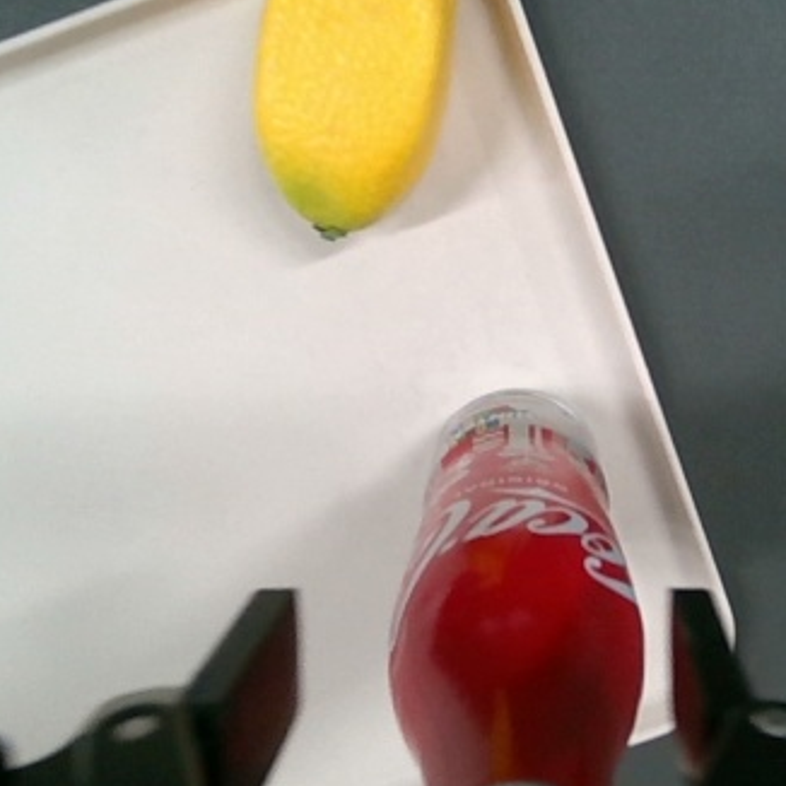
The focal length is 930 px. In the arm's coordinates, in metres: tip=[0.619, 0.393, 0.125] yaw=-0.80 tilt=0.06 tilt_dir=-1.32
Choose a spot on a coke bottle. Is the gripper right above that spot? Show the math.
Coke bottle: pixel (519, 599)
Where the gripper would land: (470, 629)
Gap right in the picture ≈ 0.008 m
Gap up in the picture ≈ 0.004 m
Picture right, in the arm's axes = (cos(yaw), sin(yaw)) = (cos(-0.80), sin(-0.80)) = (0.697, -0.717)
Picture up, in the arm's axes = (-sin(yaw), cos(yaw)) = (0.717, 0.697)
Move = gap right × picture right + gap up × picture up = 0.008 × (0.697, -0.717) + 0.004 × (0.717, 0.697) = (0.008, -0.003) m
Target = tip + move = (0.619, 0.393) + (0.008, -0.003) = (0.627, 0.390) m
Length of the move = √(0.008² + (-0.003)²) = 0.009 m
Lined up (within 0.02 m)? 0.009 < 0.02, so yes
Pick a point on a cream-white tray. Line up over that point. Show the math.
Cream-white tray: pixel (37, 382)
Where the gripper would land: (470, 629)
Gap right in the picture ≈ -0.135 m
Gap up in the picture ≈ 0.013 m
Picture right, in the arm's axes = (cos(yaw), sin(yaw)) = (cos(-0.80), sin(-0.80)) = (0.697, -0.717)
Picture up, in the arm's axes = (-sin(yaw), cos(yaw)) = (0.717, 0.697)
Move = gap right × picture right + gap up × picture up = -0.135 × (0.697, -0.717) + 0.013 × (0.717, 0.697) = (-0.085, 0.106) m
Target = tip + move = (0.619, 0.393) + (-0.085, 0.106) = (0.534, 0.499) m
Length of the move = √((-0.085)² + 0.106²) = 0.136 m
Already lined up (within 0.02 m)? 0.136 ≥ 0.02, so no
